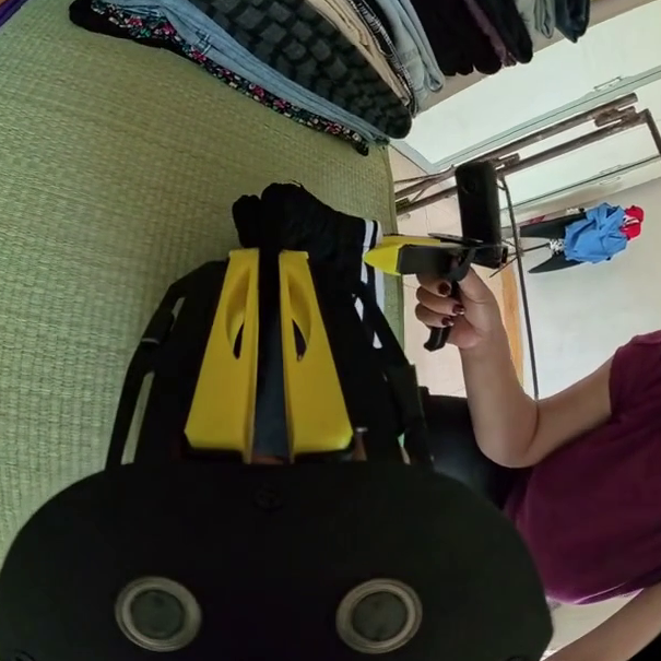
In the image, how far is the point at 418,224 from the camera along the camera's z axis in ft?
6.618

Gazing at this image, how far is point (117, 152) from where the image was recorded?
202 millimetres

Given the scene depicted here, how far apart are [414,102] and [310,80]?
7.34 inches

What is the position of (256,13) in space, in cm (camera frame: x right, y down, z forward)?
(-5.7, -29.9, 18.5)

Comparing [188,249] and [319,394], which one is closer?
[319,394]

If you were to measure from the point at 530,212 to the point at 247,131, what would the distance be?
4.528 metres

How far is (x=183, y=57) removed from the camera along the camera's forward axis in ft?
0.800

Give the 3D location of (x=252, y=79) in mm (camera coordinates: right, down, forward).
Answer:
(-81, -292, 274)

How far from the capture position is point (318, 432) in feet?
0.233

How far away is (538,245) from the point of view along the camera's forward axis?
12.795 feet

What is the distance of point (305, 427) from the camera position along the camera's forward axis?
0.071 meters

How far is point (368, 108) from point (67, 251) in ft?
1.330

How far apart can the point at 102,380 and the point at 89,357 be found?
0.069ft

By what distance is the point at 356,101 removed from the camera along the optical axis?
1.104 feet

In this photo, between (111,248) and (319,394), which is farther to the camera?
(111,248)

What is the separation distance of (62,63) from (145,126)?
0.122m

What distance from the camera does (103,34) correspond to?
167 mm

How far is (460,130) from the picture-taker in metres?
1.873

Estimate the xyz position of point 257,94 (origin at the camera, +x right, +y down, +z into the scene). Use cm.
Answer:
(-8.4, -30.0, 31.0)

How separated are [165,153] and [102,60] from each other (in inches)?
5.49

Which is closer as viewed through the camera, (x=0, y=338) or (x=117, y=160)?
(x=0, y=338)
